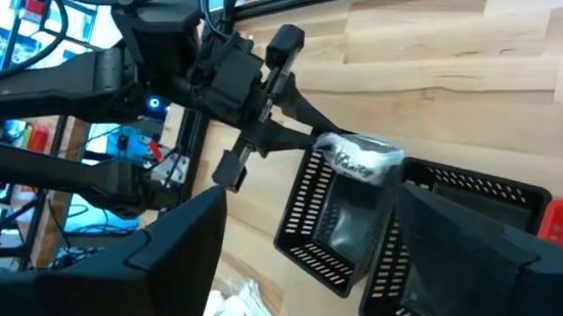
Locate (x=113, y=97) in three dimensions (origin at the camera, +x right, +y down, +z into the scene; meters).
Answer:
(-0.165, -0.059, 0.327)

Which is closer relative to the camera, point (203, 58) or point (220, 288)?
point (203, 58)

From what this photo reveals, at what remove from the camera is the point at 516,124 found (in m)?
0.29

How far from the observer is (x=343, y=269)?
360mm

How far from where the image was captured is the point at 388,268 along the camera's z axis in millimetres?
314

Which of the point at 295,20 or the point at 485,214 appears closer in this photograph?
the point at 485,214

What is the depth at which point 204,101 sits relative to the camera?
1.056 ft

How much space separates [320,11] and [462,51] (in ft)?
0.74

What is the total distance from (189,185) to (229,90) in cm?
38.6

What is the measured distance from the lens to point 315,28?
0.48 meters

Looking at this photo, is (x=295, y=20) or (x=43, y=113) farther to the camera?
(x=295, y=20)

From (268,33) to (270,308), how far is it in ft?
1.41

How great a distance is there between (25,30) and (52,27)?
0.827 ft

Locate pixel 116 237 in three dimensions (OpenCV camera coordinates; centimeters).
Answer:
(-76.3, 36.8, 155.7)

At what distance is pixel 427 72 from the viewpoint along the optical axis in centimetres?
35.5

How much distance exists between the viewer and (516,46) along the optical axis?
298mm

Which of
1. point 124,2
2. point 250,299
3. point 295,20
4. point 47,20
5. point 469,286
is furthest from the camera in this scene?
point 47,20

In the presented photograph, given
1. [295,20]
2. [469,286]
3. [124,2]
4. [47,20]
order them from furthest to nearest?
[47,20] → [295,20] → [124,2] → [469,286]

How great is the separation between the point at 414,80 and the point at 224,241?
37.5 centimetres

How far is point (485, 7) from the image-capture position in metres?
0.32

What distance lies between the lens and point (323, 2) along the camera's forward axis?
0.48 metres

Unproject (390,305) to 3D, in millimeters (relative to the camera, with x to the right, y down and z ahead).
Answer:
(105, 142, 323)

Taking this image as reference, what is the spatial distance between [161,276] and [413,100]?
13.87 inches
